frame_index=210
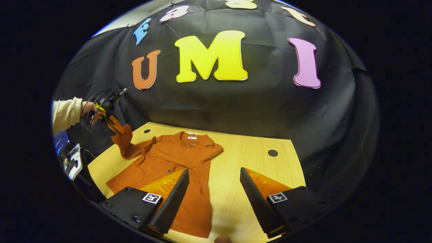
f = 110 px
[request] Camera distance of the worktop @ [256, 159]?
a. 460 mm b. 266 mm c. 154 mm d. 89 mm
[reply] a.
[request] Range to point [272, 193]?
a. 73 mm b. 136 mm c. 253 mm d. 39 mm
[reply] a.
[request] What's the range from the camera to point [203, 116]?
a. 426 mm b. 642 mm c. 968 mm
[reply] b.
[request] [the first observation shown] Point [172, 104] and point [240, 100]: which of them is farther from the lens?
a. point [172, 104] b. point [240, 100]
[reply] a.
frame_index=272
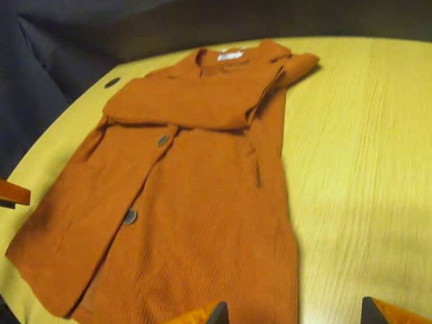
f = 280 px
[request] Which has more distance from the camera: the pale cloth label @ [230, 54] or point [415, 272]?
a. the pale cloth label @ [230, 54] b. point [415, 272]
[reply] a.
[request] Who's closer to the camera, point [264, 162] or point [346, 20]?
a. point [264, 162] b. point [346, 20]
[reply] a.
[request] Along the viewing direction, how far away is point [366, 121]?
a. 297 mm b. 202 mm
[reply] a.
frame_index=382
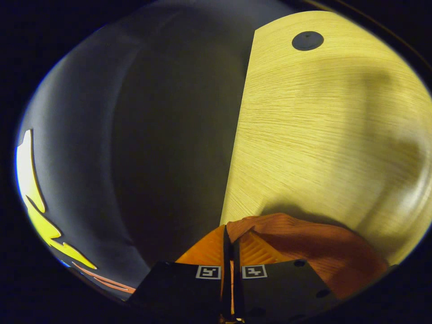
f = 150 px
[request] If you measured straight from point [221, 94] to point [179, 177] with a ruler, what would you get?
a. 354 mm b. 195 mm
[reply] b.
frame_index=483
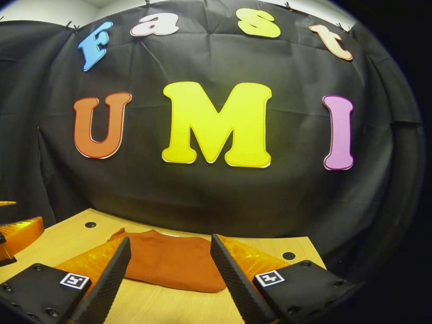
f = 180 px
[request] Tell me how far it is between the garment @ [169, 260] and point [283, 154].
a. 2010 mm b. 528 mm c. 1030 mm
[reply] b.
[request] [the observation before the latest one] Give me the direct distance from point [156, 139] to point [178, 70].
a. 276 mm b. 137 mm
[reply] b.
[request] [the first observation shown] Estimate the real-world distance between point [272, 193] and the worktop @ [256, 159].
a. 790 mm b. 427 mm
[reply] b.
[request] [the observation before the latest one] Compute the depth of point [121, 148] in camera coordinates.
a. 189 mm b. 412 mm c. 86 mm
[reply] a.
